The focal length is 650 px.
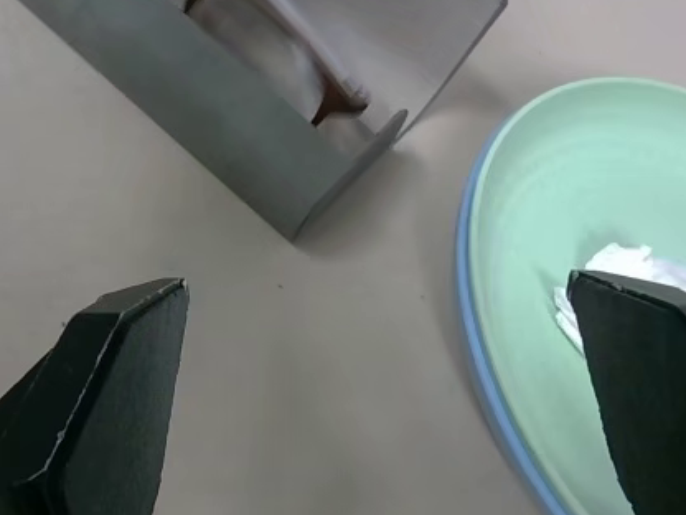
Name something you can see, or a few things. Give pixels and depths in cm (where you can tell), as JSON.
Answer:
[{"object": "glasses", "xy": [276, 40]}, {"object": "light blue plate", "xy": [485, 360], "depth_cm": 17.7}]

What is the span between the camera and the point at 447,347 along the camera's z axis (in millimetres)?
203

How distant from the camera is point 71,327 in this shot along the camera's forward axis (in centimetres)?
7.4

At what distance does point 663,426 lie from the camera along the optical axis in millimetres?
81

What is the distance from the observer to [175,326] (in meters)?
0.100

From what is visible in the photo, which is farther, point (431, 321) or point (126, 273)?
point (431, 321)

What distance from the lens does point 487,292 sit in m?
0.203

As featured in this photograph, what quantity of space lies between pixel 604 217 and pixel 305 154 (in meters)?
0.134

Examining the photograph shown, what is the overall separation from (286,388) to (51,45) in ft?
0.421

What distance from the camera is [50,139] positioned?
183mm

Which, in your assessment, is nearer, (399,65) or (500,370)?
(500,370)

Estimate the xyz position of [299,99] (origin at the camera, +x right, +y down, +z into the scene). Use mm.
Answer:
(-15, -53, 219)

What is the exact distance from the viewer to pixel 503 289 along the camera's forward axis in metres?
0.210

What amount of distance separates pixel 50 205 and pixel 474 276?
0.390 ft

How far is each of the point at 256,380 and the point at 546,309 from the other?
0.100 m

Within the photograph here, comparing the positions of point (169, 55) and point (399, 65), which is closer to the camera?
point (169, 55)

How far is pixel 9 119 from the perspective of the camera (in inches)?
7.14

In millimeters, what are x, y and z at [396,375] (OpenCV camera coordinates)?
(15, 34, 192)
